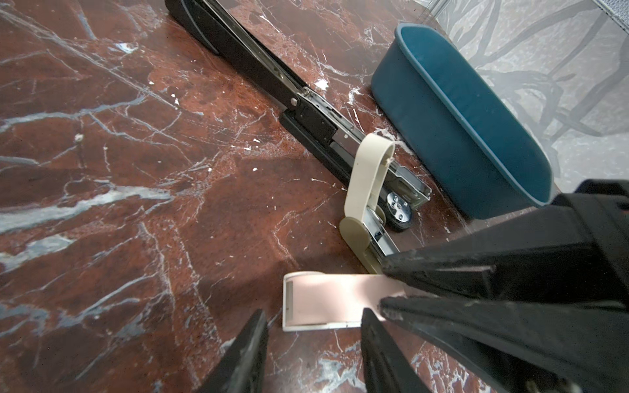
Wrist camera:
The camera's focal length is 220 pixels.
Suppose the image is rotated 180 degrees. Which of the small pink stapler at (327,299) or the small beige stapler at (368,170) would end up nearer the top edge?
the small pink stapler
If the items were listed from top to bottom as they appear in the image, would the small pink stapler at (327,299) come after the small beige stapler at (368,170)?
yes
